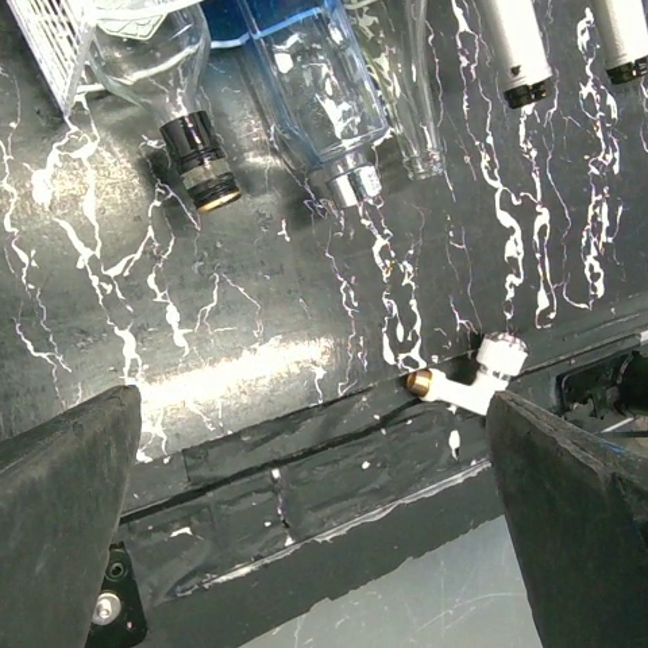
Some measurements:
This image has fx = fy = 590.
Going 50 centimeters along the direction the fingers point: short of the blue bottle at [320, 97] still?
Nope
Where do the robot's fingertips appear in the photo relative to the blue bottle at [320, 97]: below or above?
Below
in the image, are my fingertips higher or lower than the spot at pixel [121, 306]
Lower
